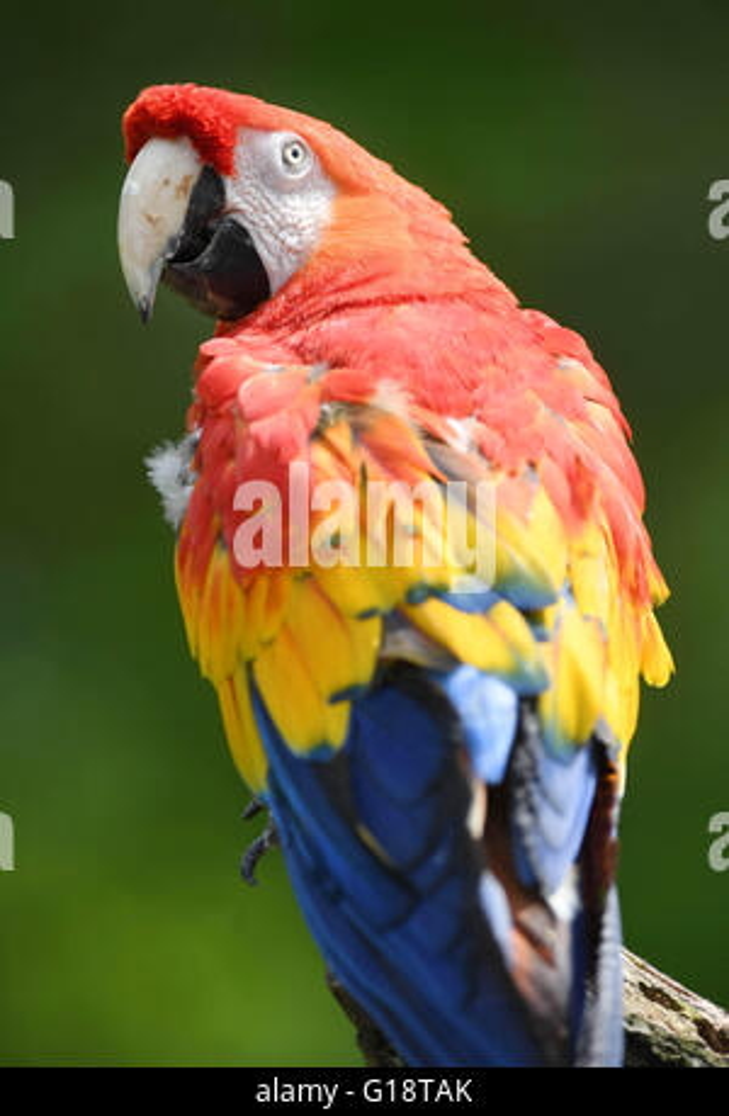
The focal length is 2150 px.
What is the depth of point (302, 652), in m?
0.81
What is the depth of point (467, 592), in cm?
78.8
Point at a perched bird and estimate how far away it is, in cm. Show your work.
Position in the image: (375, 640)
Edge pixels: (258, 100), (543, 1063)
Span in pixels = √((543 − 258)² + (1063 − 100)²) = 1004 px
True span ≈ 38.0 cm
Depth = focal length × true span ÷ span in pixels = 2150 × 38.0 ÷ 1004 = 81.4 cm
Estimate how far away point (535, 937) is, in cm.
75.4
